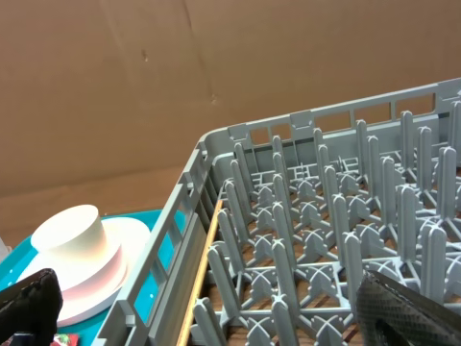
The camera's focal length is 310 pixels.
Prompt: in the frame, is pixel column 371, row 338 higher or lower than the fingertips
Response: lower

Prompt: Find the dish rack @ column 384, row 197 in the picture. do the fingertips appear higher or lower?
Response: lower

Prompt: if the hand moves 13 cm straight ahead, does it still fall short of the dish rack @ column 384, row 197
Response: yes

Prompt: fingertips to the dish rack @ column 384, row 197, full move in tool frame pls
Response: 18.2 cm right, 8.7 cm down, 21.1 cm forward

